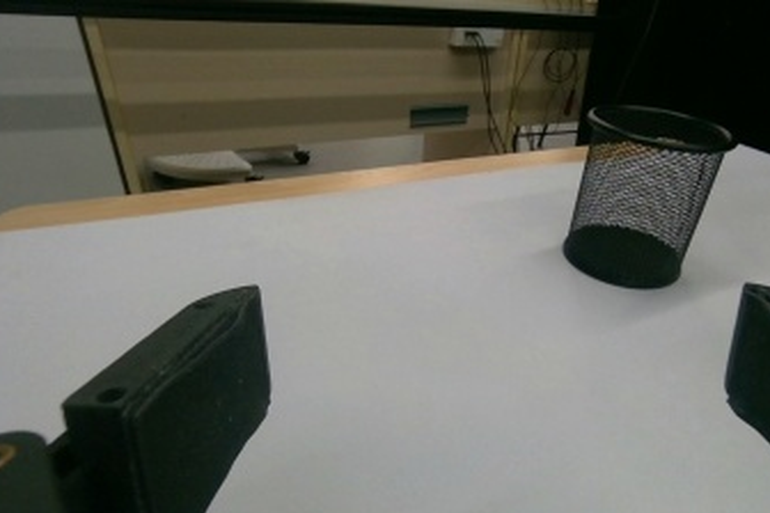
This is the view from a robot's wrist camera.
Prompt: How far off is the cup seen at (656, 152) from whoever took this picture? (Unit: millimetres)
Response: 282mm

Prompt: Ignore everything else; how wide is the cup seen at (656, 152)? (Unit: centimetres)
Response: 7.5cm

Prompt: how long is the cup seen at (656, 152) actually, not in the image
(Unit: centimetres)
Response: 12.6cm

